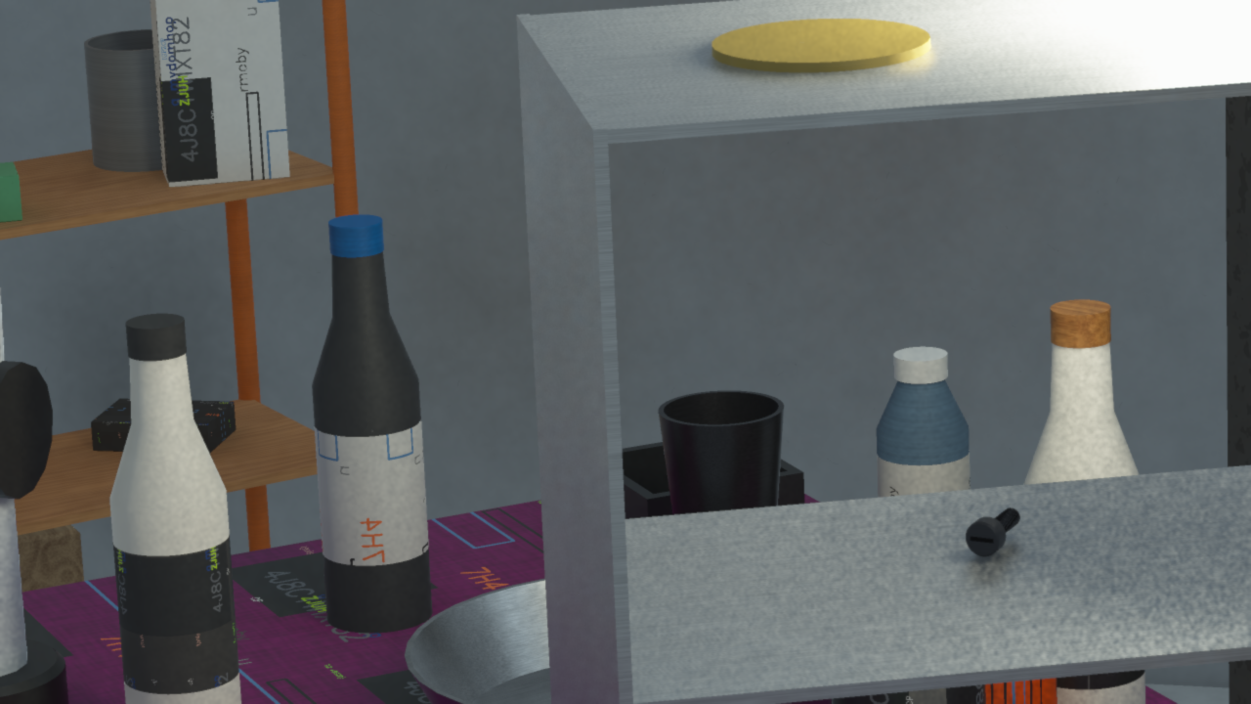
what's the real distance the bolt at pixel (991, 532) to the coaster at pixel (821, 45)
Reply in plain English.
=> Approximately 0.7 ft.
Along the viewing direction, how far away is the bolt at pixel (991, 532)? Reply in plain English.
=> 5.8 ft from the camera.
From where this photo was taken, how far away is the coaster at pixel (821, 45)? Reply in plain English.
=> It's about 5.5 ft away.
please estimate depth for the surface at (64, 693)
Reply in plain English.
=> About 7.5 ft from the camera.
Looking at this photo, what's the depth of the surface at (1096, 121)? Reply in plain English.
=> The depth is 15.6 ft.
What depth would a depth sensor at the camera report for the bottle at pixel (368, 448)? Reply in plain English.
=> About 7.8 ft from the camera.
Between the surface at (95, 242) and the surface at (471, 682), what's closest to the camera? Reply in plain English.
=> The surface at (471, 682), by the look of it.
